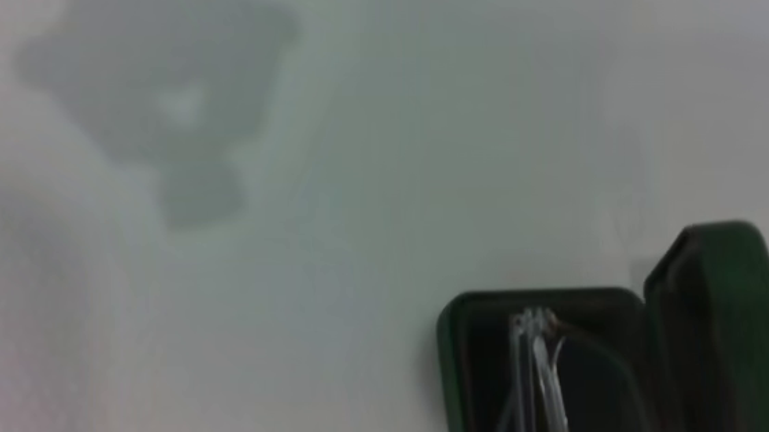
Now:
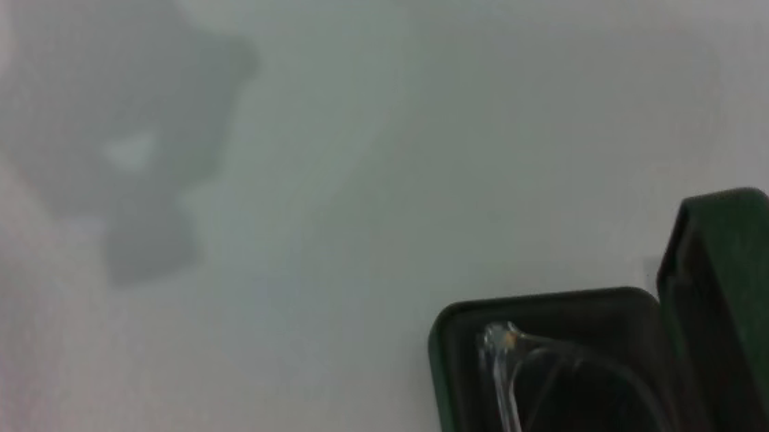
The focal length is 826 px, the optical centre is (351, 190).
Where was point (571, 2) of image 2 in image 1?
[584, 7]
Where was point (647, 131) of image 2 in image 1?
[644, 137]
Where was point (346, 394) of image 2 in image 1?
[363, 362]
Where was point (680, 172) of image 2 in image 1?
[670, 177]
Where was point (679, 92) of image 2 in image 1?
[675, 101]
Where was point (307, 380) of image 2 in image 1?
[328, 348]
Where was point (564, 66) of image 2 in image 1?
[574, 69]
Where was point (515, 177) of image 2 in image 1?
[523, 171]
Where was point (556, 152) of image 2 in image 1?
[561, 151]
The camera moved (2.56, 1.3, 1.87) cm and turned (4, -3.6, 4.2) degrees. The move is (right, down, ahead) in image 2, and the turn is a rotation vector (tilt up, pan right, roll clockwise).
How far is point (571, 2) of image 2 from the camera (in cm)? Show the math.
Match in image 1: (584, 7)
Lens distortion: small
Without the rotation = (584, 7) rotated by (-4, 3.6, -4.2) degrees = (625, 45)
Parallax in x = 625 - 571 = 54 px
Pixels from centre = 625 - 351 = 274 px
Depth = (focal length * move right - pixels from centre * move ahead) / parallax = (826 * 2.56 - 274 * 1.87) / 54 = (2114.56 - 512.38) / 54 = 1602.18 / 54 = 29.7 cm
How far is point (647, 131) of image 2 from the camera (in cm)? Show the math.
Match in image 1: (644, 137)
Lens distortion: small
Without the rotation = (644, 137) rotated by (-4, 3.6, -4.2) degrees = (700, 170)
Parallax in x = 700 - 647 = 53 px
Pixels from centre = 700 - 351 = 349 px
Depth = (focal length * move right - pixels from centre * move ahead) / parallax = (826 * 2.56 - 349 * 1.87) / 53 = (2114.56 - 652.63) / 53 = 1461.93 / 53 = 27.6 cm
